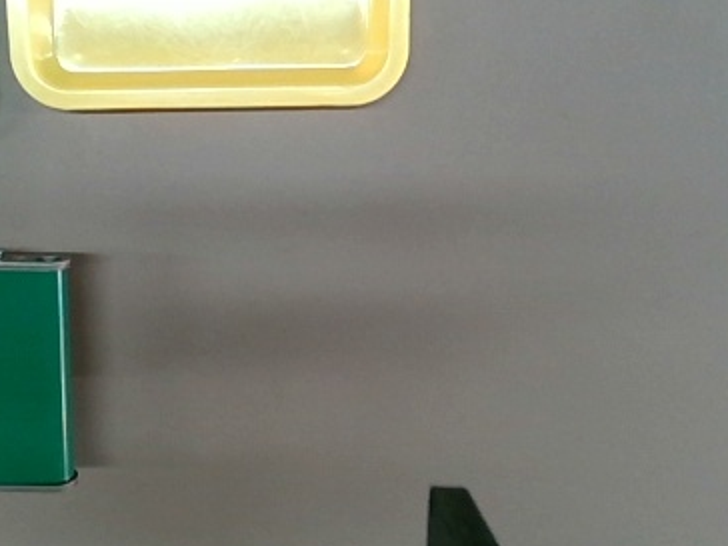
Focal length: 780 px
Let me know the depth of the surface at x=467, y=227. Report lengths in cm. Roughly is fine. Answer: The camera is 57 centimetres from the surface at x=467, y=227.
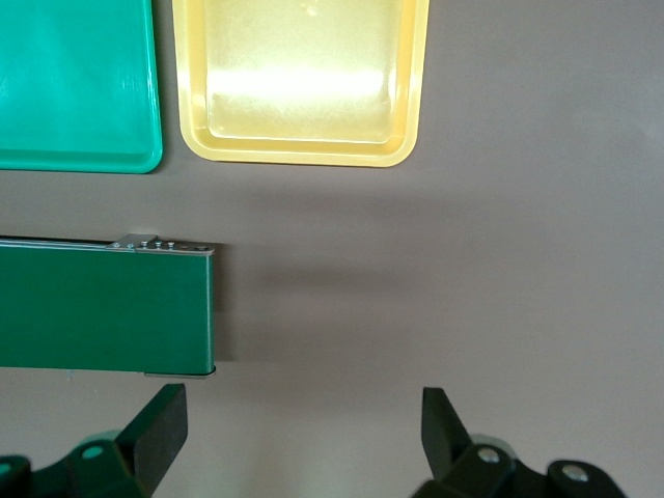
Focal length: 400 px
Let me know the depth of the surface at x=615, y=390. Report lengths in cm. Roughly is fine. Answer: The camera is 59 centimetres from the surface at x=615, y=390.
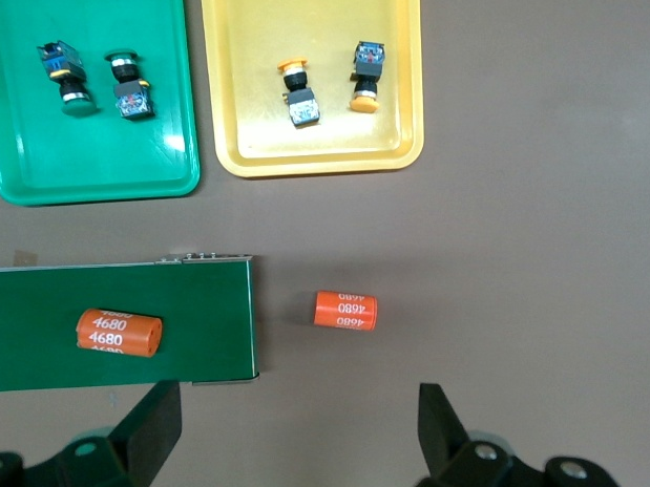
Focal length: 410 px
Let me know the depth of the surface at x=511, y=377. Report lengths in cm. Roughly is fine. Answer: The camera is 60 centimetres from the surface at x=511, y=377.
